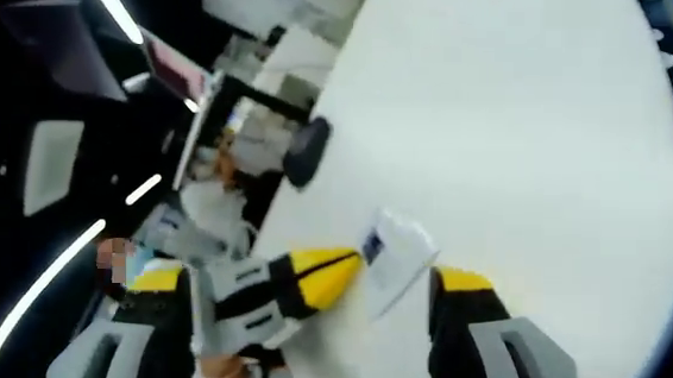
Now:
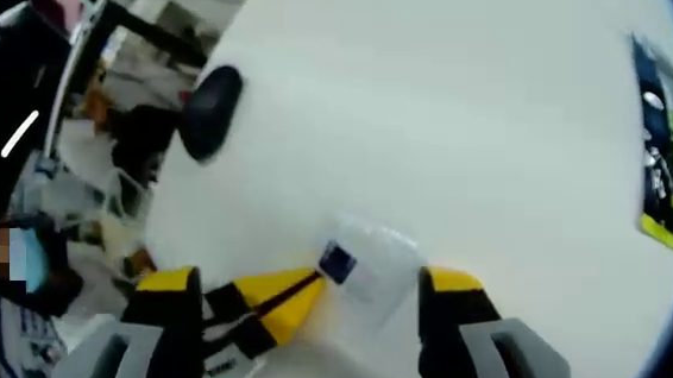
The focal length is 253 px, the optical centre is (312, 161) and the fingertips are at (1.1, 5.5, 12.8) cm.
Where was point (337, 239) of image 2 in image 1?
[376, 228]
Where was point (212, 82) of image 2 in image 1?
[305, 129]
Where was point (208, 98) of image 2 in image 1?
[302, 140]
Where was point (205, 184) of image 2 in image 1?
[301, 207]
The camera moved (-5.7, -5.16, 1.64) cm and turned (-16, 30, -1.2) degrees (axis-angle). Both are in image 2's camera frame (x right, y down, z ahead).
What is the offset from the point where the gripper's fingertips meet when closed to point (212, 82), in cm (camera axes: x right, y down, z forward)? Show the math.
Match in image 1: (305, 129)
Lens distortion: too large to triangulate
Depth by eye ≈ 26.4 cm
Right of the camera ≈ -11.4 cm
Down from the camera ≈ -9.0 cm
From the fingertips = (right, down, depth) − fingertips = (-11.4, -9.0, 26.4) − (1.1, 5.5, 12.8) = (-12.5, -14.5, 13.6) cm
Is that point where the fingertips would close? no
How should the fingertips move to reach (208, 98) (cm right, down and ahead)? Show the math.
Match in image 1: (302, 140)
Lens distortion: too large to triangulate
Depth by eye ≈ 25.6 cm
Right of the camera ≈ -11.4 cm
Down from the camera ≈ -7.0 cm
From the fingertips = (right, down, depth) − fingertips = (-11.4, -7.0, 25.6) − (1.1, 5.5, 12.8) = (-12.5, -12.5, 12.8) cm
Is that point where the fingertips would close? no
